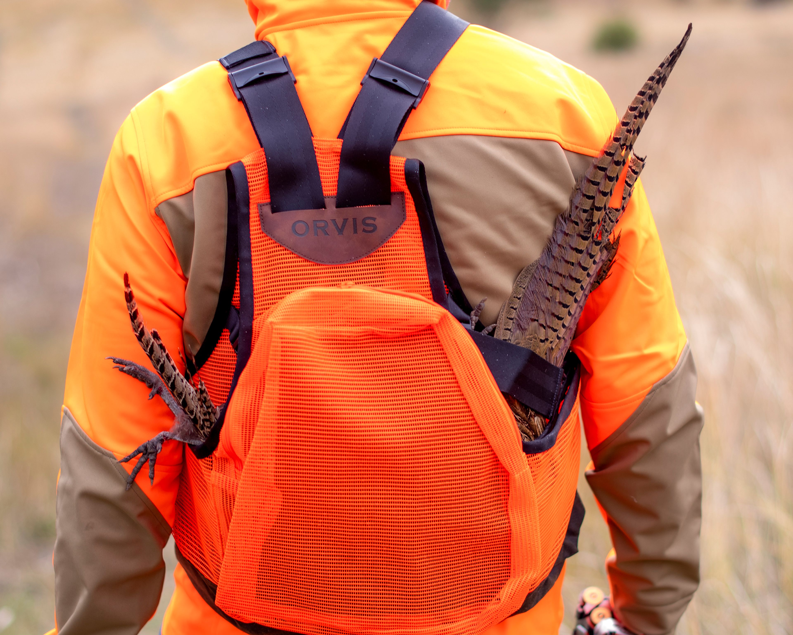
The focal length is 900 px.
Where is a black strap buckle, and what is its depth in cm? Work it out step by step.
Position in the image: (397, 79)
Edges: (369, 66), (426, 91)
Span in pixels = sqrt((426 - 369)**2 + (91 - 66)**2) = 62 px
Physical span ~ 6.0 cm
Distance from the camera = focal length * physical span / span in pixels = 900 * 6.0 / 62 = 87.1 cm
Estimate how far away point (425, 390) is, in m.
0.85
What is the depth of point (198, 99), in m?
0.88
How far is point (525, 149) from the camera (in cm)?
89.2
